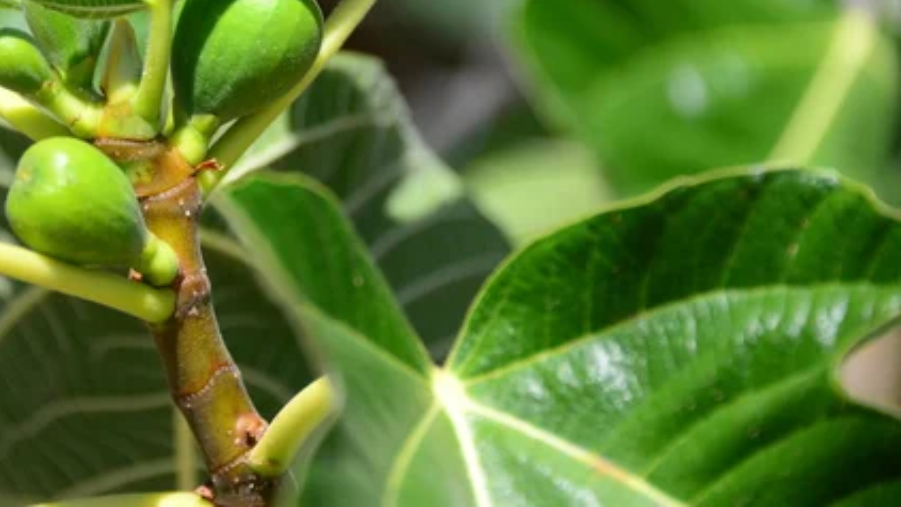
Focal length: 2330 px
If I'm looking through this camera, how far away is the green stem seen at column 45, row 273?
That's 45.3 cm.
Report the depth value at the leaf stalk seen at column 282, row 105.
The leaf stalk seen at column 282, row 105 sits about 47.7 cm away.
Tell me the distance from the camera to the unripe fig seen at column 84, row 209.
About 43.5 cm from the camera.
